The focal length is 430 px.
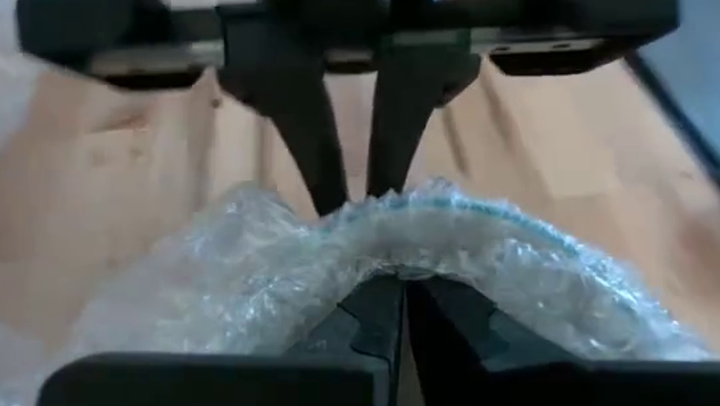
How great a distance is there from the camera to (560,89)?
275 mm

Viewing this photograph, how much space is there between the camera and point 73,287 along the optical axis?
20.1 centimetres

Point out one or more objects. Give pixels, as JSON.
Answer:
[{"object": "bubble wrap", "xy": [389, 266]}]

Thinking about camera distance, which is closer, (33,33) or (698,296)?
(33,33)

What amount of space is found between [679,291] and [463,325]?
7.32 inches

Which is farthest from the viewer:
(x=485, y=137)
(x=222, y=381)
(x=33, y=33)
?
(x=485, y=137)

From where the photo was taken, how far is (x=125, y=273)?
0.661 feet

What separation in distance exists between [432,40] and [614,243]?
0.498ft

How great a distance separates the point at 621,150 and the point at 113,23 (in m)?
0.255

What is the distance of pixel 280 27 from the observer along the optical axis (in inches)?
5.09

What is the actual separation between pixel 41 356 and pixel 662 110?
357 millimetres

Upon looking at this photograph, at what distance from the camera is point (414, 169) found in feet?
0.788

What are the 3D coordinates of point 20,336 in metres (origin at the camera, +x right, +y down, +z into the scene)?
(-0.149, 0.058, 0.189)

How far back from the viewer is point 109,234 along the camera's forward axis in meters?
0.217

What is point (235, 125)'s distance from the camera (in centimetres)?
25.7

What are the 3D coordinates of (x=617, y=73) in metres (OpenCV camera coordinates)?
(0.173, -0.087, 0.283)

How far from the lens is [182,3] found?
1.074 ft

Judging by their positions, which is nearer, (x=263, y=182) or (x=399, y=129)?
(x=399, y=129)
